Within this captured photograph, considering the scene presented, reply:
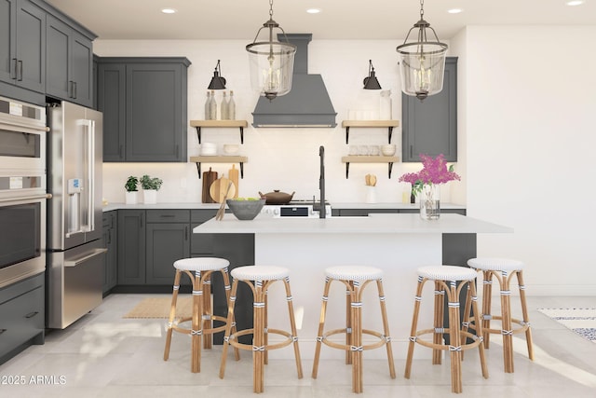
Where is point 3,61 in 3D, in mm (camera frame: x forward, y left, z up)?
(3340, 1850, 865)

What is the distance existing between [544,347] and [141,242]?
12.6 ft

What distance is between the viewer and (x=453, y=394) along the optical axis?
9.56ft

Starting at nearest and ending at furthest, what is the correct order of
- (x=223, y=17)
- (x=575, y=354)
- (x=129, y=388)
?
1. (x=129, y=388)
2. (x=575, y=354)
3. (x=223, y=17)

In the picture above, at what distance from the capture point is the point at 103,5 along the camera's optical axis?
15.9 ft

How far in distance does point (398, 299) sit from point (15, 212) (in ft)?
8.38

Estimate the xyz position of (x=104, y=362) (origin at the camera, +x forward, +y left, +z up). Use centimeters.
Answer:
(345, 125, -106)

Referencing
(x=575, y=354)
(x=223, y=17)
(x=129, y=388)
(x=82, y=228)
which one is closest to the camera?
(x=129, y=388)

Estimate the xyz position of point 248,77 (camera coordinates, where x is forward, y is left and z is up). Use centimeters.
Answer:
(606, 57, 138)

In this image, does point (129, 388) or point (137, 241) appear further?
point (137, 241)

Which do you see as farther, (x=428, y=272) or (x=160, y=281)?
(x=160, y=281)

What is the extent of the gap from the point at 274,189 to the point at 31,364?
326 cm

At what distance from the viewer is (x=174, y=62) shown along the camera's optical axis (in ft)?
18.8

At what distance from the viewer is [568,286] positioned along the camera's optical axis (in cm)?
555

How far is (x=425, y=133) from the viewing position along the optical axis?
19.1 ft

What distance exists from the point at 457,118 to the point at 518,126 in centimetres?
62

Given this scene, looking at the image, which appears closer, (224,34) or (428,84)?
(428,84)

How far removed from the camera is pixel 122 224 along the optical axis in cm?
549

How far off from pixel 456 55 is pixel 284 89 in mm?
3300

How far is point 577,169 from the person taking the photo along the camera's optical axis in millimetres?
5551

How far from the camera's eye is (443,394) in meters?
2.92

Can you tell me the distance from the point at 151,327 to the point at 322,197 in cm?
174

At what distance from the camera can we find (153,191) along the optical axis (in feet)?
19.4
